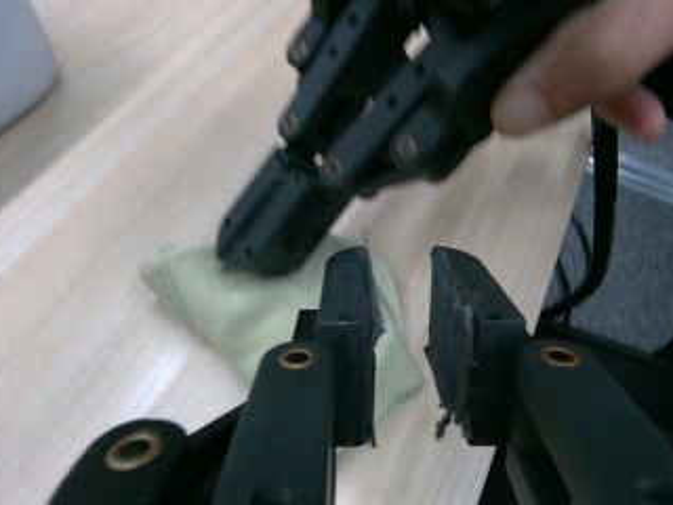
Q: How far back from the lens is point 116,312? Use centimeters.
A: About 17.5 cm.
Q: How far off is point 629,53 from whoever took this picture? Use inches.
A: The camera is 3.6 in from point 629,53.
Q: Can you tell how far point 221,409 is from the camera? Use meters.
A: I'd say 0.159 m.
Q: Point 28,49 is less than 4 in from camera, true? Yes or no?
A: no
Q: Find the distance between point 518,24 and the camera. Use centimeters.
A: Roughly 9.6 cm.
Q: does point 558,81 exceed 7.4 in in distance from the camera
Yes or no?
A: no
